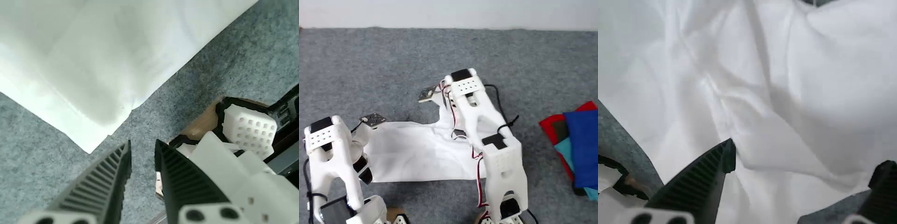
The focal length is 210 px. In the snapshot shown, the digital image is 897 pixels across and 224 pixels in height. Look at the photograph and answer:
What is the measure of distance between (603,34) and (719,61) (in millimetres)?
75

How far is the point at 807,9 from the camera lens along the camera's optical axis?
9.8cm

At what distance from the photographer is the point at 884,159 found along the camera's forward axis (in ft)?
0.436

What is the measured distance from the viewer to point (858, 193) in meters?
0.155

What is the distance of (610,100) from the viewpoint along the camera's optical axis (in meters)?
0.164

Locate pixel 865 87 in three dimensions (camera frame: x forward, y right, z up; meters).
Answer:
(0.110, 0.059, 0.013)

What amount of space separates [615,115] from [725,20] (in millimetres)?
126

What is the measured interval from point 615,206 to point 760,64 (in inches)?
8.22

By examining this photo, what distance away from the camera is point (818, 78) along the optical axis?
0.377 feet

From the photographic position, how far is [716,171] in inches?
3.98

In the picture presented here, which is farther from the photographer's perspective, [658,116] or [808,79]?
[658,116]

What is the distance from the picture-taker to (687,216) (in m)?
0.073

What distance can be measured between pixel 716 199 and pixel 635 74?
102 millimetres

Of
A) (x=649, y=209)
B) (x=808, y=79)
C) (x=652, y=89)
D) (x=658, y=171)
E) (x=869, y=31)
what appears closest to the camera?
(x=649, y=209)

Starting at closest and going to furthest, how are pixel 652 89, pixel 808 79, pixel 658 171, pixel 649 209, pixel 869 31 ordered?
pixel 649 209, pixel 869 31, pixel 808 79, pixel 652 89, pixel 658 171

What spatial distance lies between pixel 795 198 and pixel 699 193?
10.8 cm

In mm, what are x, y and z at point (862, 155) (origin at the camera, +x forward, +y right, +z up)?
(136, 70, -28)

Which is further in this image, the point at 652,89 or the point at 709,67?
the point at 652,89

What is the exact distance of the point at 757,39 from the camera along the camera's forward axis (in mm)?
114

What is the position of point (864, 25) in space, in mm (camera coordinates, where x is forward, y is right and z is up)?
(96, 51, 39)

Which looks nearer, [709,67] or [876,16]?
[876,16]

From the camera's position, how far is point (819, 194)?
0.167m

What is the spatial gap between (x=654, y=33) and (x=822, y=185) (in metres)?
0.155
